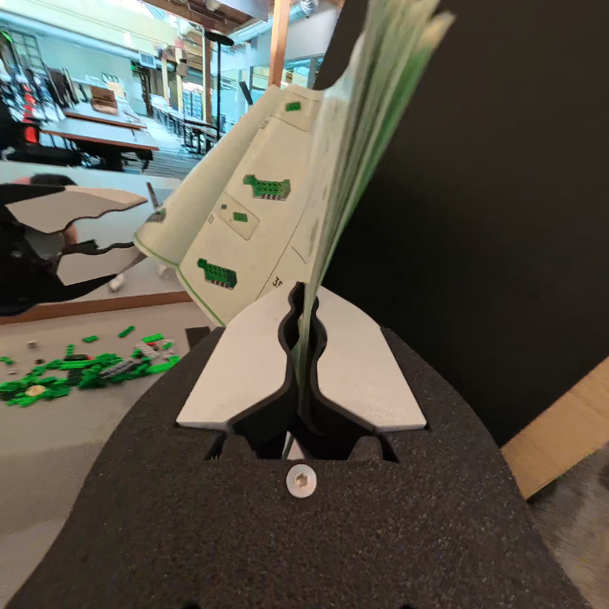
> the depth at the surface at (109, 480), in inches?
2.1 in
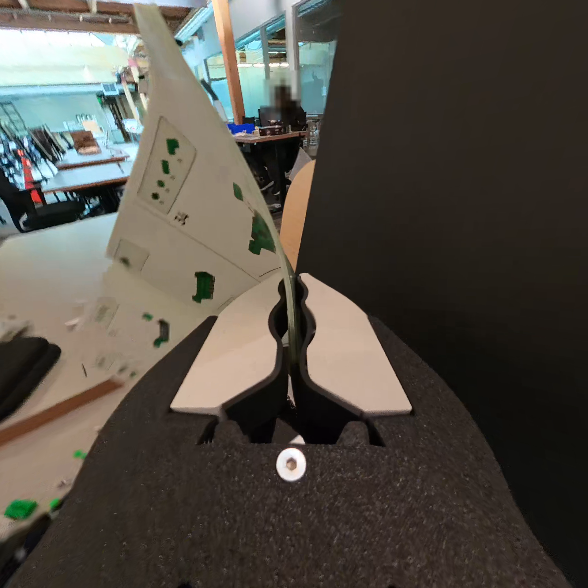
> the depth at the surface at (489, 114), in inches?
4.2 in
